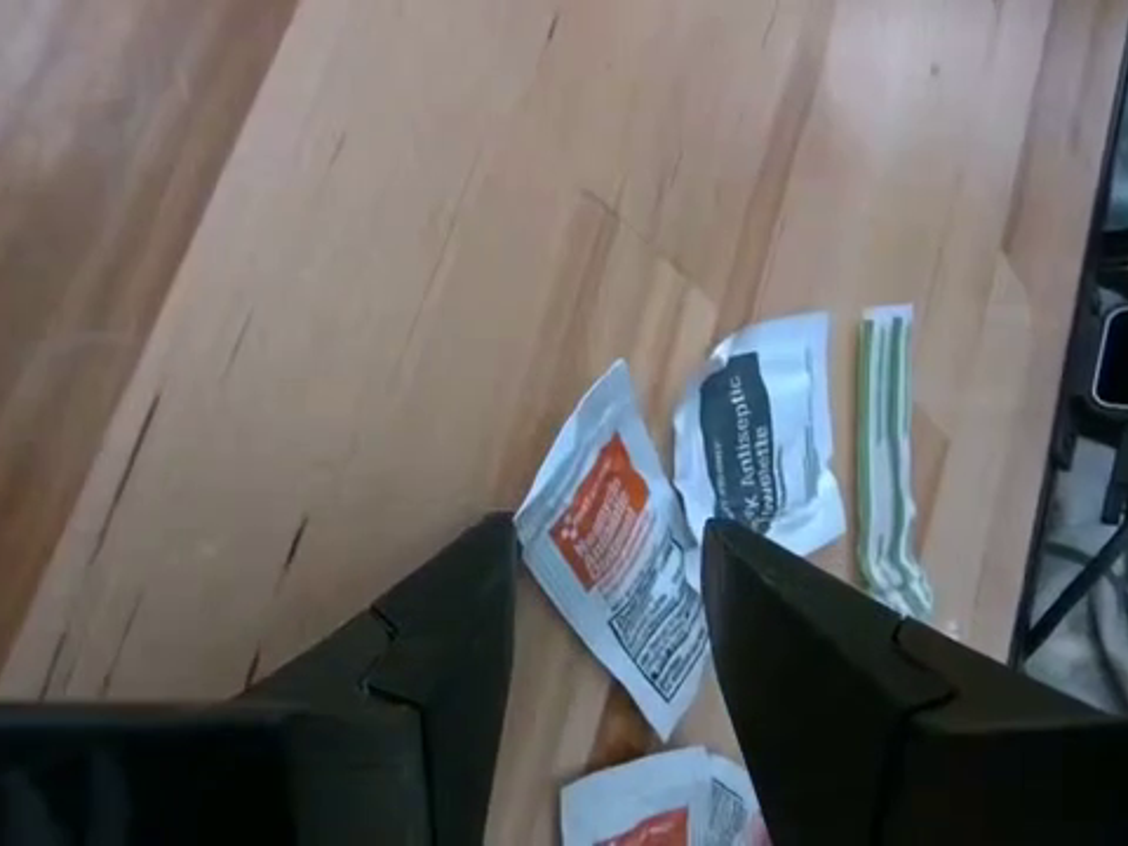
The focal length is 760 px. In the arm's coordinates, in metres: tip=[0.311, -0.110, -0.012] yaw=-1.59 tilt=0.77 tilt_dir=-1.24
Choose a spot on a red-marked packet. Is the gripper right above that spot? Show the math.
Red-marked packet: at (612, 565)
Spot straight below the gripper: (555, 547)
Offset right in the picture ≈ 0.013 m
Offset up in the picture ≈ -0.006 m
Picture right, in the arm's axes = (cos(yaw), sin(yaw)) = (cos(-1.59), sin(-1.59)) = (-0.019, -1.000)
Picture up, in the arm's axes = (-sin(yaw), cos(yaw)) = (1.000, -0.019)
Move = offset right × picture right + offset up × picture up = 0.013 × (-0.019, -1.000) + (-0.006) × (1.000, -0.019) = (-0.006, -0.013) m
New position = tip + move = (0.311, -0.110) + (-0.006, -0.013) = (0.305, -0.123) m
Length of the move = √((-0.006)² + (-0.013)²) = 0.014 m
Lined up (within 0.02 m)? 0.014 < 0.02, so yes
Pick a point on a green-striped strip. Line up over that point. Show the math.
Green-striped strip: at (884, 459)
Spot straight below the gripper: (555, 547)
Offset right in the picture ≈ 0.114 m
Offset up in the picture ≈ 0.002 m
Picture right, in the arm's axes = (cos(yaw), sin(yaw)) = (cos(-1.59), sin(-1.59)) = (-0.019, -1.000)
Picture up, in the arm's axes = (-sin(yaw), cos(yaw)) = (1.000, -0.019)
Move = offset right × picture right + offset up × picture up = 0.114 × (-0.019, -1.000) + 0.002 × (1.000, -0.019) = (0.000, -0.114) m
New position = tip + move = (0.311, -0.110) + (0.000, -0.114) = (0.311, -0.224) m
Length of the move = √(0.000² + (-0.114)²) = 0.114 m
Lined up already (within 0.02 m)? 0.114 ≥ 0.02, so no
